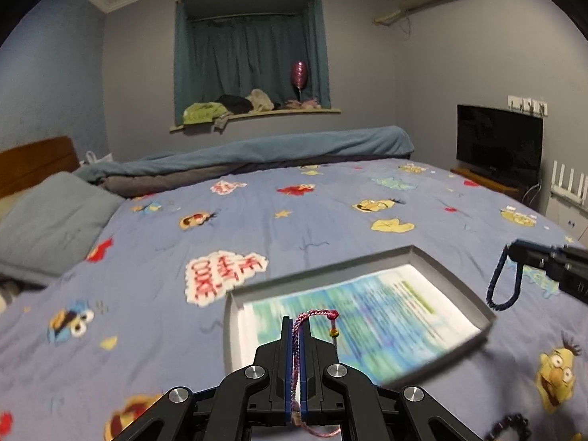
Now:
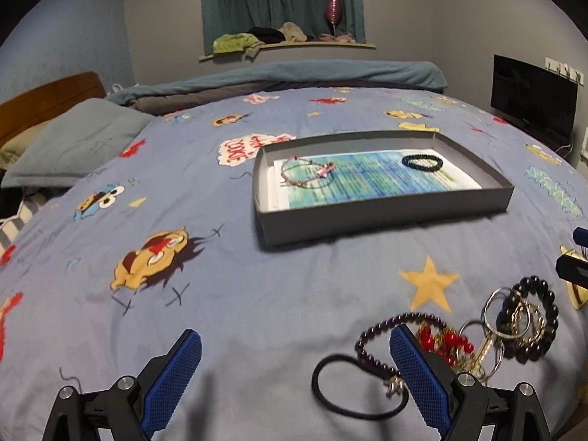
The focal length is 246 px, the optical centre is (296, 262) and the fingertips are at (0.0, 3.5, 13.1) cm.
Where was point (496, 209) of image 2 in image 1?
[477, 343]
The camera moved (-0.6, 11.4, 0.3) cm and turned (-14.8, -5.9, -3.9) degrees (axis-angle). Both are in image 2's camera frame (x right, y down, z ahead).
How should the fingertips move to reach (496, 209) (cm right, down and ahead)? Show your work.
Match in image 1: (477, 343)
Lens distortion: too large to triangulate
Estimated depth ≈ 20.9 cm
Right of the camera ≈ 23.1 cm
Down from the camera ≈ -6.2 cm
Offset = (right, down, depth) − fingertips = (23.1, -6.2, 20.9) − (0.0, 3.5, 13.1) = (23.1, -9.7, 7.8) cm
Between the fingers? no
